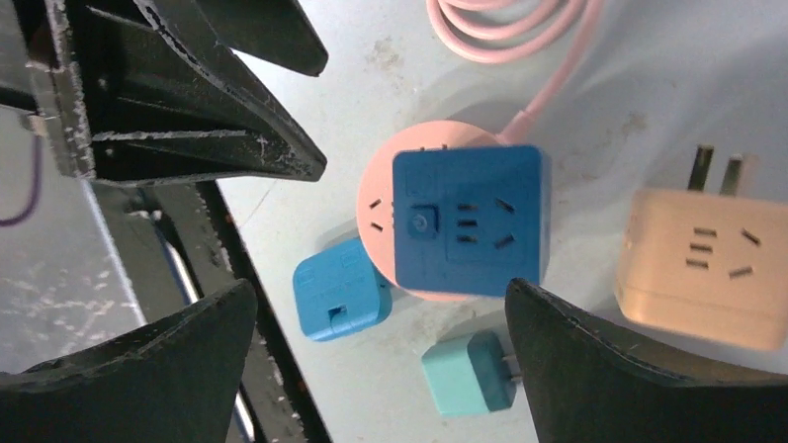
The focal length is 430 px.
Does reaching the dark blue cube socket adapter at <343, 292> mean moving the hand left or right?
left
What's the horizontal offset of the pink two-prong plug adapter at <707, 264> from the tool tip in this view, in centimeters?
right by 13.0 centimeters
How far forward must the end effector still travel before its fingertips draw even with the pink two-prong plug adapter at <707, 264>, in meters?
approximately 0.016 meters
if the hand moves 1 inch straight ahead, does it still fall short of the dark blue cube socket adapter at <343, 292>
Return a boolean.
true
